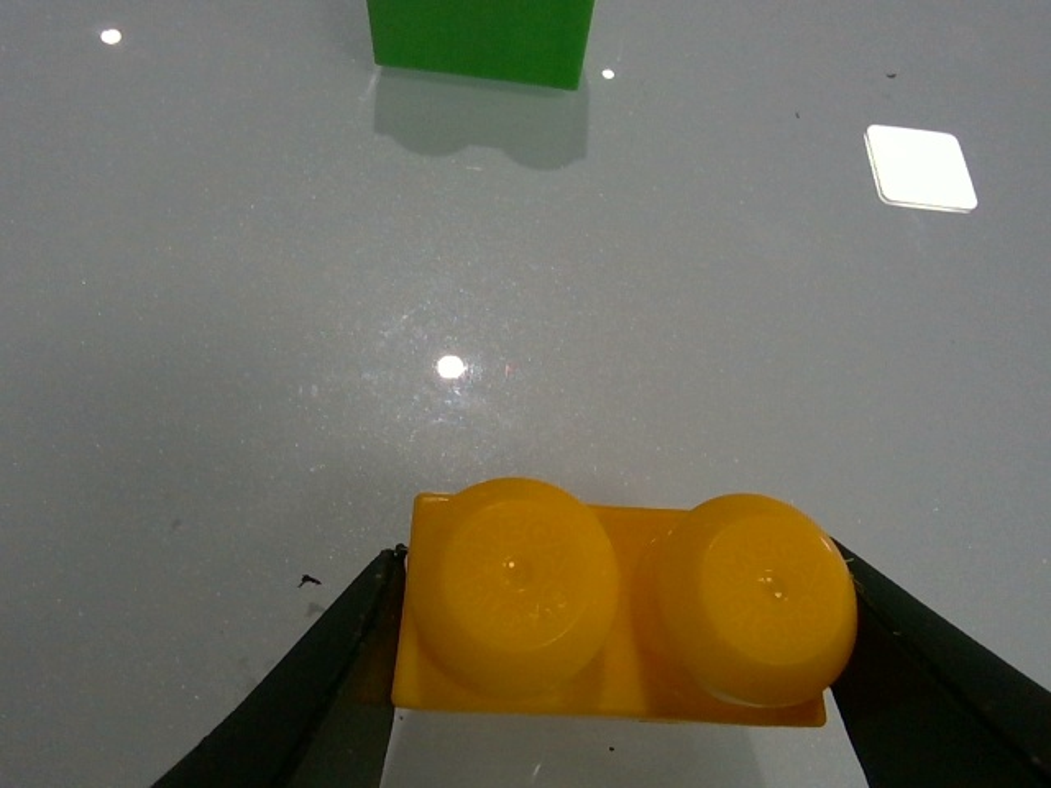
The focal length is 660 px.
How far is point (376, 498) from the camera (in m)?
0.143
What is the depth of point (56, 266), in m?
0.161
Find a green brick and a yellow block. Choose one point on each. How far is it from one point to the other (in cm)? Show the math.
Green brick: at (480, 36), depth ≈ 18.6 cm
Yellow block: at (623, 606), depth ≈ 8.7 cm
Offset in the image plane ≈ 13.4 cm
Depth offset = 18.6 − 8.7 = 9.9 cm
Distance = √(offset in the image plane² + depth offset²) = √(13.4² + 9.9²) = 16.7 cm
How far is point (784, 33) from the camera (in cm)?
23.2
